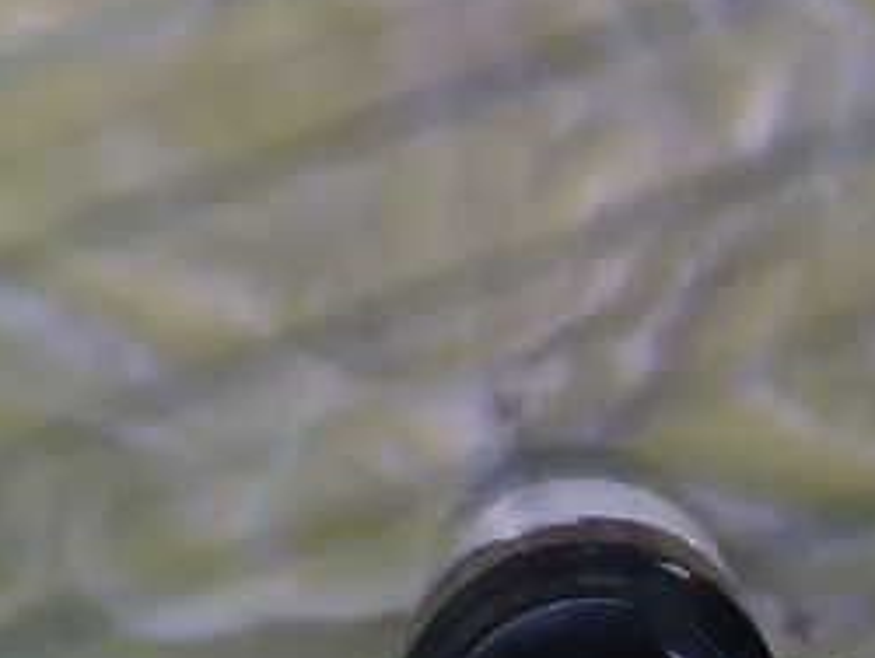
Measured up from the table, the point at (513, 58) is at 0.0 centimetres.
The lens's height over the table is 35.1 centimetres.
